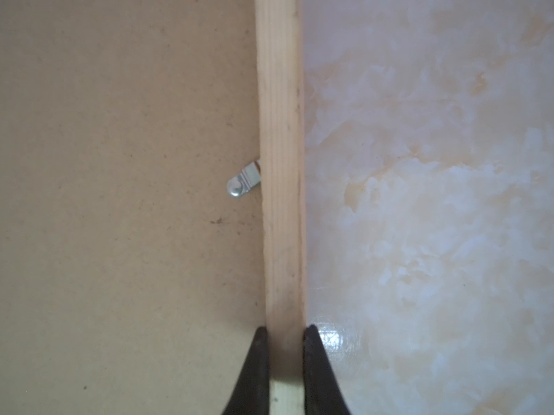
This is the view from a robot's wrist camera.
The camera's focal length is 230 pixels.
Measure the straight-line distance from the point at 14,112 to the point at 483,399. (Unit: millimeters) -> roughly 427 mm
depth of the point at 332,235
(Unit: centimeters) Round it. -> roughly 18 cm
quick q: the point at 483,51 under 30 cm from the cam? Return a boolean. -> true
